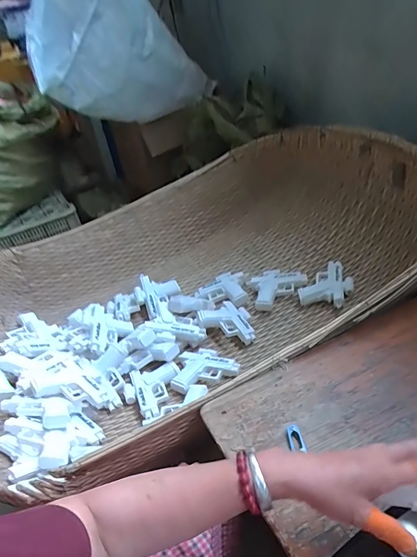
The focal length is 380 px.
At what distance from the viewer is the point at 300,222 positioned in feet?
3.834

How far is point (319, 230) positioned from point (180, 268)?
0.419 m

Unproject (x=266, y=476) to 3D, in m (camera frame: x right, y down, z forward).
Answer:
(0.054, 0.182, 0.317)

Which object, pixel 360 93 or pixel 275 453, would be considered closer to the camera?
pixel 275 453

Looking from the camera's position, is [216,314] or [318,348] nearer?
[318,348]

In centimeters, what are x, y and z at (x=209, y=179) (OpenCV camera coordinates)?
(0.9, -27.8, 125.2)

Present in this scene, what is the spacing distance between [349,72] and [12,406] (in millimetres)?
1428

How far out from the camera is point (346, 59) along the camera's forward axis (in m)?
1.421

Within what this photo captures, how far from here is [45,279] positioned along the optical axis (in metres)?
1.106

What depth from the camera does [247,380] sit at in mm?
604

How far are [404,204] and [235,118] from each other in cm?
74.6

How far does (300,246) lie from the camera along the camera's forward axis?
1.110 m

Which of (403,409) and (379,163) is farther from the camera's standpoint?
(379,163)

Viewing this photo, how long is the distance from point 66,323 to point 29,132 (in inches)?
35.20

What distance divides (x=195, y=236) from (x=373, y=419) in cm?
85.7

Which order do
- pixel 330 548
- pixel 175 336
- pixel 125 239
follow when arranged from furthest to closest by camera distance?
pixel 125 239 → pixel 175 336 → pixel 330 548

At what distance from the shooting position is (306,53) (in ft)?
5.326

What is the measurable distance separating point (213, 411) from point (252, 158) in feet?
2.961

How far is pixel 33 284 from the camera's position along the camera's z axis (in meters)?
1.093

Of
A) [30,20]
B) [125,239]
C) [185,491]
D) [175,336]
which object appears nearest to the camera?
[185,491]

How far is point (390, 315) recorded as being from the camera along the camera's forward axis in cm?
69.0

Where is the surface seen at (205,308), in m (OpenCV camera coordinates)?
(-0.005, 0.085, 0.947)

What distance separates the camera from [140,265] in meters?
1.208
